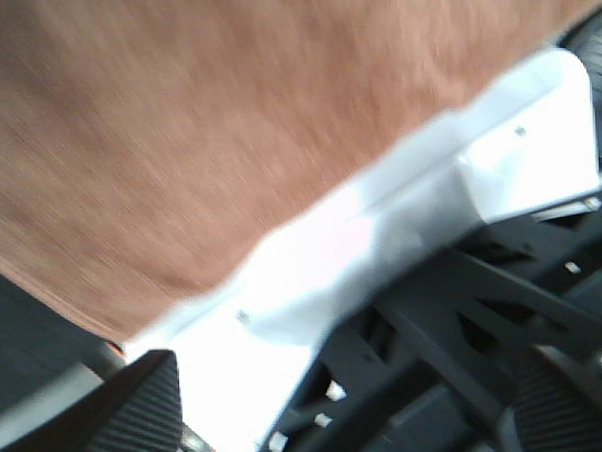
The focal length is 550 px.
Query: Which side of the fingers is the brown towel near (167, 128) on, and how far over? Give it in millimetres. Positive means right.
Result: -55
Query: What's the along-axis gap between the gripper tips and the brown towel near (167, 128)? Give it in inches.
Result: 2.8
